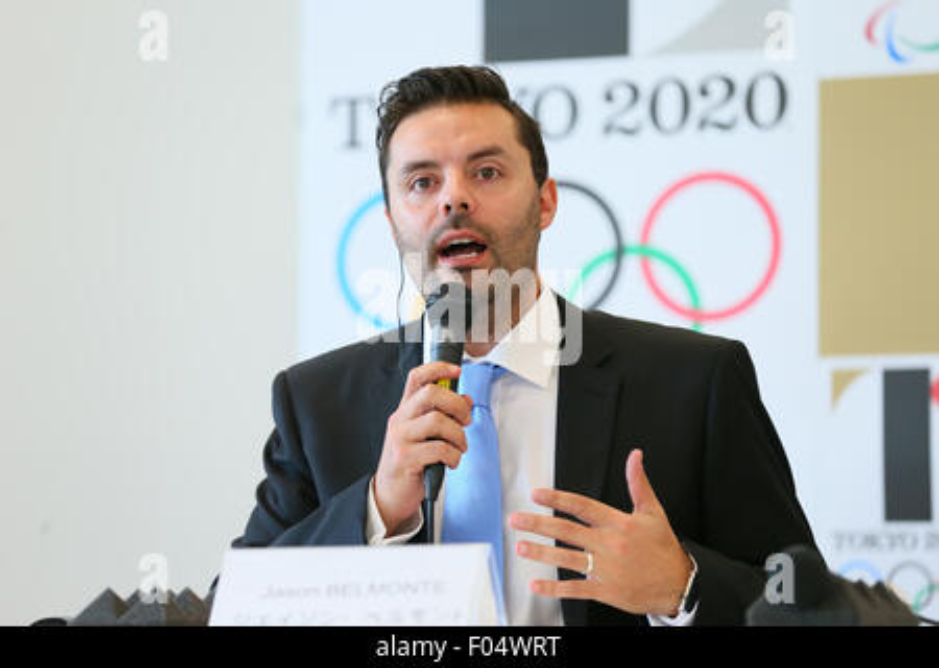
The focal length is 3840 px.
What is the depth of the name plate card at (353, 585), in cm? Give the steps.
Endpoints: (215, 589), (491, 584)
Actual span ≈ 21.7 cm
Span in the image = √((491 − 215)² + (589 − 584)²) = 276 px
Distance from the camera = focal length × actual span ÷ span in the image = 3840 × 21.7 ÷ 276 = 301.9 cm
